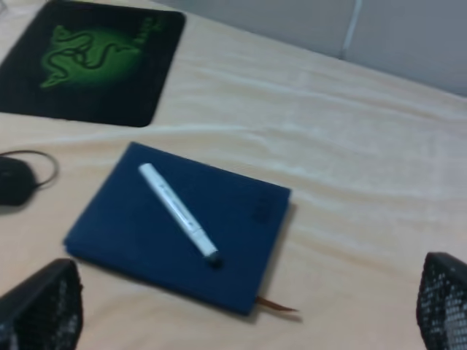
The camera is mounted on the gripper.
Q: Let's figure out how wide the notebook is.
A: About 20.7 centimeters.
